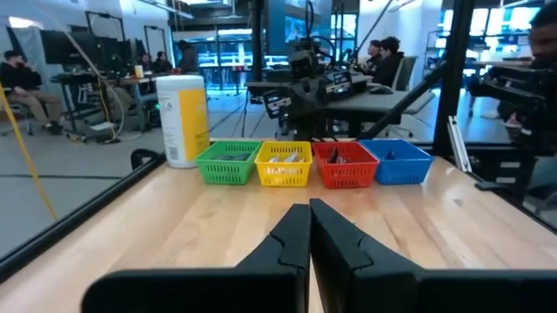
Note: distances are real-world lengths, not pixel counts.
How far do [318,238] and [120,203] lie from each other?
0.531m

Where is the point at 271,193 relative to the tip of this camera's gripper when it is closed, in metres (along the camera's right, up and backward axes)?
(-0.027, -0.045, -0.426)

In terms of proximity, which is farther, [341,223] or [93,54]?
[93,54]

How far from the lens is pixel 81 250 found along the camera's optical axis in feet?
1.274

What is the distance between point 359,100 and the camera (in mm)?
1165

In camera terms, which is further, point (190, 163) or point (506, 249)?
point (190, 163)

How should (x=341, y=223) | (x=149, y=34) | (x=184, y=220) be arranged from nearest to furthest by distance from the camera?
(x=341, y=223) < (x=184, y=220) < (x=149, y=34)

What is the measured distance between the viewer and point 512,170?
0.726 meters

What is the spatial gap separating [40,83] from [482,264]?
455.4 centimetres

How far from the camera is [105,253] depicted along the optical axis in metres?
0.381

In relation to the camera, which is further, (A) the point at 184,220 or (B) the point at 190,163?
(B) the point at 190,163

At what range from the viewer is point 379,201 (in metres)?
0.497

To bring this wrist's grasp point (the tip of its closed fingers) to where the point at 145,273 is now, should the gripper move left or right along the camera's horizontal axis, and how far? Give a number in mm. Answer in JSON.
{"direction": "left", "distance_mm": 27}

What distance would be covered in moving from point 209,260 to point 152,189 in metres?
0.273

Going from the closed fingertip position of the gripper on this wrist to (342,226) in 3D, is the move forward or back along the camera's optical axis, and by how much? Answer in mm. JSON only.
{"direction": "back", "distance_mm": 29}

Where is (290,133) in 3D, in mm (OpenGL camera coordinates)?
(26, 73, -780)

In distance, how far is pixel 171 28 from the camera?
4304 mm

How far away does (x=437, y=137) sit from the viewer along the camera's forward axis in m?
0.710

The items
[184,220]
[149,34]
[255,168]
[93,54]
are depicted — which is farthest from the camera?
[149,34]

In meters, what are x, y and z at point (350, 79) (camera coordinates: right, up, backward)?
(0.140, 0.162, -0.568)

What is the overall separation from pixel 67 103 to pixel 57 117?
0.909 feet

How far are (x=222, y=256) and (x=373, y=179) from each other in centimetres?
35.7

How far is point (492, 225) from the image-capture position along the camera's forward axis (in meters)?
0.422

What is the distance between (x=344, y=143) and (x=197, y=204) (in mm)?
350

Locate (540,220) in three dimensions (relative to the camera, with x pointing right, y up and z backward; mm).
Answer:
(403, -94, -434)

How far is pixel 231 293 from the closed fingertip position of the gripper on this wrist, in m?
0.075

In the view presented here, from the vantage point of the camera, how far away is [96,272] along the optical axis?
0.346m
